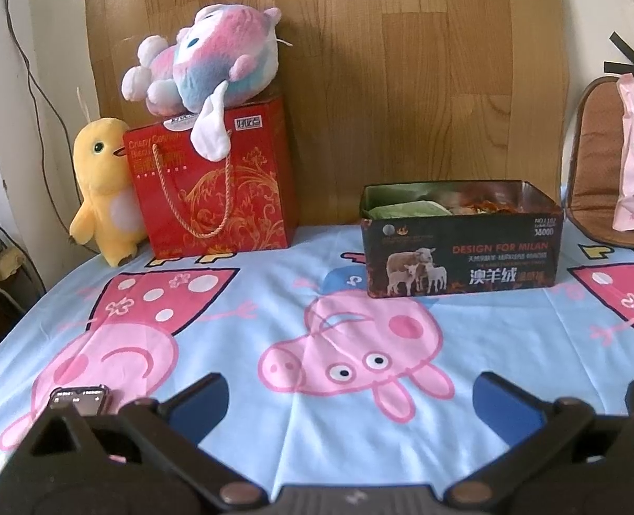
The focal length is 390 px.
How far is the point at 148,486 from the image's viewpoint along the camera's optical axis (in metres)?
0.05

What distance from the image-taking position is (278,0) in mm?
451

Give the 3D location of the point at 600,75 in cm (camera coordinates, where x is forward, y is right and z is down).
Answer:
(41.4, 40.5, -28.1)

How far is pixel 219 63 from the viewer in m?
0.38

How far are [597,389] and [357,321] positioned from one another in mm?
214

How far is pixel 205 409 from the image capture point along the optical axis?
119 mm

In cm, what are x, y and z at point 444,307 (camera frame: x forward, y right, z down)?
(34.5, 11.7, 4.6)

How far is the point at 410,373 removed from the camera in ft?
0.91

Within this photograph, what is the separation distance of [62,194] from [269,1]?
1.698 ft

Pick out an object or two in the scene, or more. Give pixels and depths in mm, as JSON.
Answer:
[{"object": "box", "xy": [462, 250], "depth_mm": 340}]

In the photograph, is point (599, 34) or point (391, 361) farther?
point (599, 34)

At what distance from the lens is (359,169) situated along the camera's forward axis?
1.814 feet

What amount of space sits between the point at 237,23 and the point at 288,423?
16.18 inches

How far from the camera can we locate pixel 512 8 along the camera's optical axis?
38.9 cm

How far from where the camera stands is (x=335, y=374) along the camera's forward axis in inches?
11.46

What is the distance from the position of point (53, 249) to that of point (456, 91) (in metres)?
0.73

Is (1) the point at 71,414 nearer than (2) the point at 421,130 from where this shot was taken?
Yes
